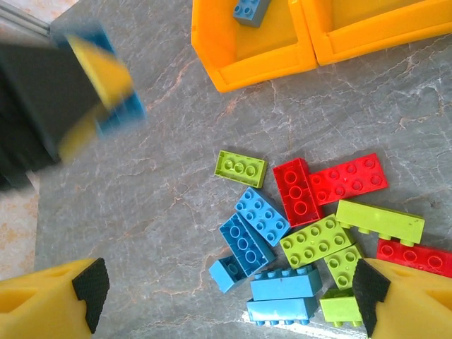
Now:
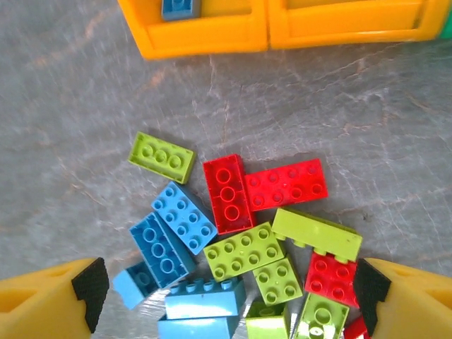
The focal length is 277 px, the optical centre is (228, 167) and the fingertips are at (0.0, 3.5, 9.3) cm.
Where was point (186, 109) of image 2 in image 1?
[256, 127]
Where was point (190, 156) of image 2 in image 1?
[262, 164]
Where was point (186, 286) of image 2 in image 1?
[268, 273]
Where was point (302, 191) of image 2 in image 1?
[362, 184]
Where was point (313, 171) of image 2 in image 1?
[370, 165]
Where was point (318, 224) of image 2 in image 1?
[379, 211]
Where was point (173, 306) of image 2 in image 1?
[257, 290]
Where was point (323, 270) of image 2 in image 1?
[390, 255]
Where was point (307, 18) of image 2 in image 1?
[346, 34]
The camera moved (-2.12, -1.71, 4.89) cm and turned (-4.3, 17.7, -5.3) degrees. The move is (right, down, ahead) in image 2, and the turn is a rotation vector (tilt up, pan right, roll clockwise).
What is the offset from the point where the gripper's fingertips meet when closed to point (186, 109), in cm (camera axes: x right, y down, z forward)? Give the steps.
Same point in image 1: (256, 127)
Lens distortion: small
Corrected for the turn = (256, 127) rotated by (4.3, -17.7, 5.3) degrees = (174, 103)
Parallax in x = 174 − 186 = -12 px
Pixels from centre = 174 − 228 = -54 px
Depth = (focal length × move right − pixels from centre × move ahead) / parallax = (277 × (-2.12) − (-54) × 4.89) / (-12) = (-587.24 − (-264.06)) / (-12) = -323.18 / (-12) = 26.9 cm
Right of the camera = (x − centre x) × depth / focal length = (186 − 228) × 26.9 / 277 = -4.1 cm
Down from the camera = (y − centre y) × depth / focal length = (109 − 167) × 26.9 / 277 = -5.6 cm
From the fingertips = (right, down, depth) − fingertips = (-4.1, -5.6, 26.9) − (0.0, 3.5, 9.3) = (-4.1, -9.1, 17.6) cm
Would closing now pinch that exact spot? no
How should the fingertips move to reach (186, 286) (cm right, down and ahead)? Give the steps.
Same point in image 1: (268, 273)
Lens distortion: small
Corrected for the turn = (268, 273) rotated by (4.3, -17.7, 5.3) degrees = (173, 250)
Parallax in y = 250 − 286 = -36 px
Pixels from centre = 250 − 167 = 83 px
Depth = (focal length × move down − pixels from centre × move ahead) / parallax = (277 × (-1.71) − 83 × 4.89) / (-36) = (-473.67 − 405.87) / (-36) = -879.54 / (-36) = 24.4 cm
Right of the camera = (x − centre x) × depth / focal length = (186 − 228) × 24.4 / 277 = -3.7 cm
Down from the camera = (y − centre y) × depth / focal length = (286 − 167) × 24.4 / 277 = 10.5 cm
From the fingertips = (right, down, depth) − fingertips = (-3.7, 10.5, 24.4) − (0.0, 3.5, 9.3) = (-3.7, 7.0, 15.1) cm
Would closing now pinch that exact spot? no
